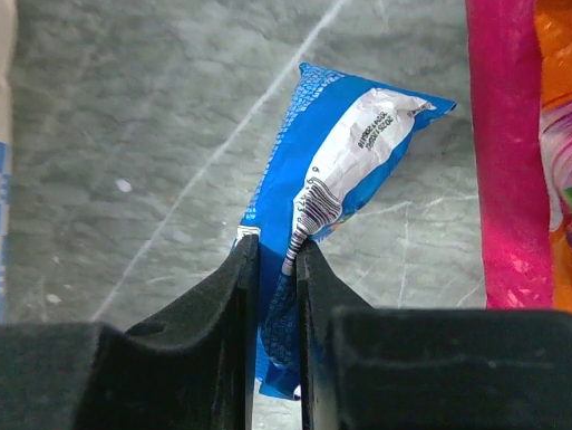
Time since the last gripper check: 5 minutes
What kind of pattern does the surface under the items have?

It has a mottled, marble-like pattern with pale veins running across it.

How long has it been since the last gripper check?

5 minutes

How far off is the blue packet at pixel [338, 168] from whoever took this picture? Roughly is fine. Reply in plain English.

Looks like 13 cm.

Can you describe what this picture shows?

A black gripper is positioned over a crinkled packet on a marbled surface, with parts of other items visible at the left and right edges.

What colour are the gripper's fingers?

The gripper's fingers are black.

